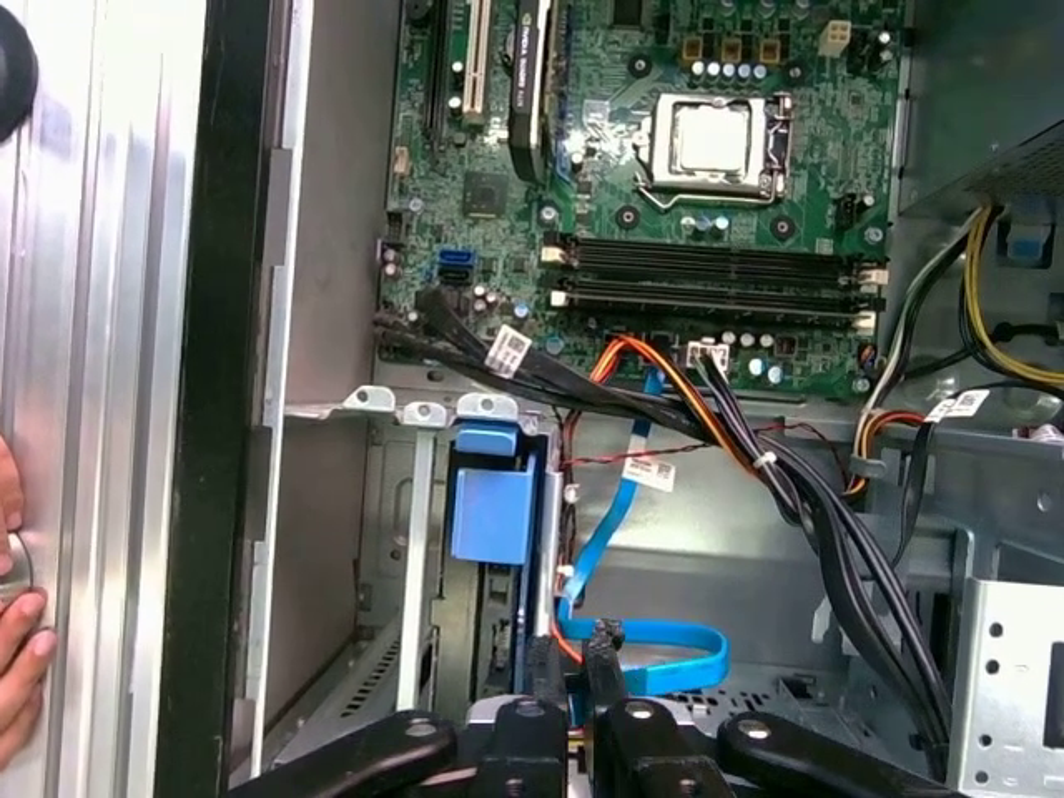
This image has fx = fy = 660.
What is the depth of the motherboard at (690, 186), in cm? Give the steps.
Real size ≈ 24.2 cm
Edges: (391, 163), (890, 202)
Size in pixels = √((890 - 391)² + (202 - 163)²) = 501 px
Depth = focal length × real size / size in pixels = 660 × 24.2 / 501 = 31.9 cm
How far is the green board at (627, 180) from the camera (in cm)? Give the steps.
Real size ≈ 23.9 cm
Edges: (394, 162), (888, 201)
Size in pixels = √((888 - 394)² + (201 - 162)²) = 496 px
Depth = focal length × real size / size in pixels = 660 × 23.9 / 496 = 31.8 cm
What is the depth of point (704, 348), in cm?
29.9
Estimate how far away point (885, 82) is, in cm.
31.2
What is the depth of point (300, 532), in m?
0.258
